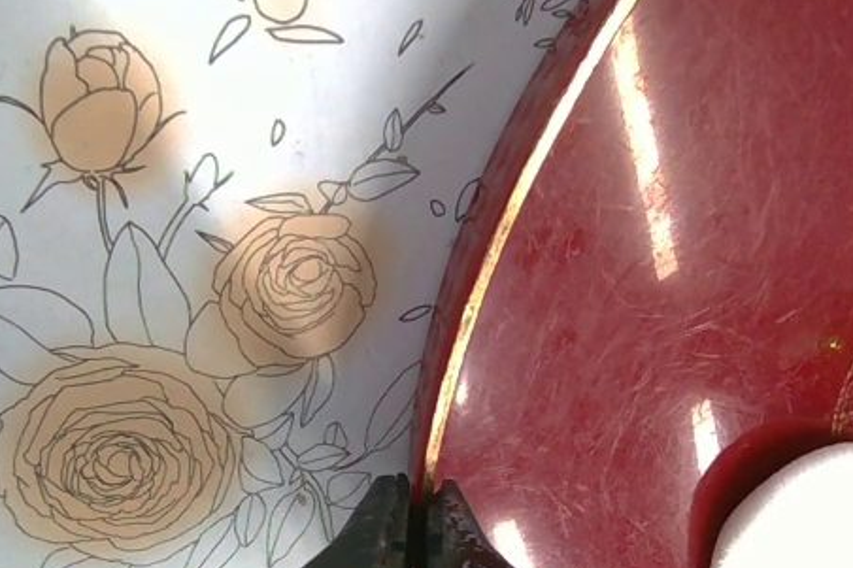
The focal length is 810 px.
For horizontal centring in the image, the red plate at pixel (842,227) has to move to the left.
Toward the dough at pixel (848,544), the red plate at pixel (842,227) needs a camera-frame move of 0.021 m right, 0.073 m down and 0.038 m forward.
